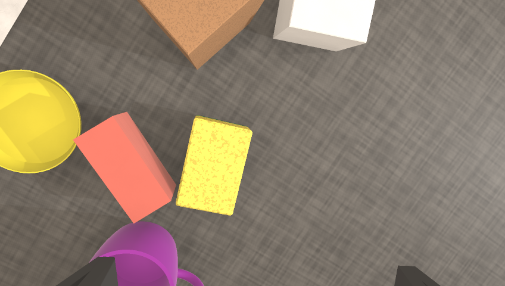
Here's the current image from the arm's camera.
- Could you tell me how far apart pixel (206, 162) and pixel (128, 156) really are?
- 7.5 centimetres
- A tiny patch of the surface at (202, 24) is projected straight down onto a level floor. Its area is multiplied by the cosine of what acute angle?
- 0 deg
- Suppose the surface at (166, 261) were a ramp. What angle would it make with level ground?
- 90 deg
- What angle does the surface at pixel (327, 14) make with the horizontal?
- 0 deg
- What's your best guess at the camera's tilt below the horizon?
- 78 deg
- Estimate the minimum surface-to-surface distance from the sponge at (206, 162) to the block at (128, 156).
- 0.4 centimetres
